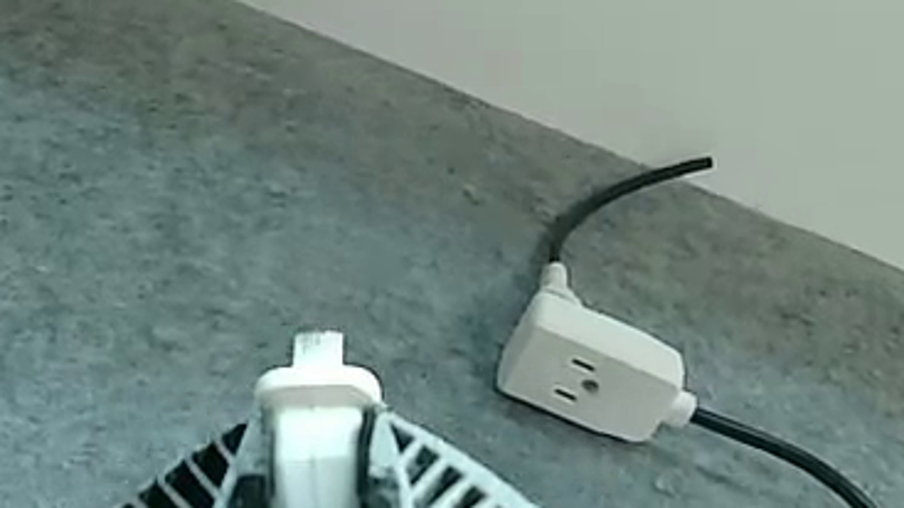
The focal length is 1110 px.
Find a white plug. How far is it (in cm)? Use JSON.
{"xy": [575, 361], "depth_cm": 31.6}
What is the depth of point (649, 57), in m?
0.45
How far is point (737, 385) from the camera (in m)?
0.39
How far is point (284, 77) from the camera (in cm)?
45.9
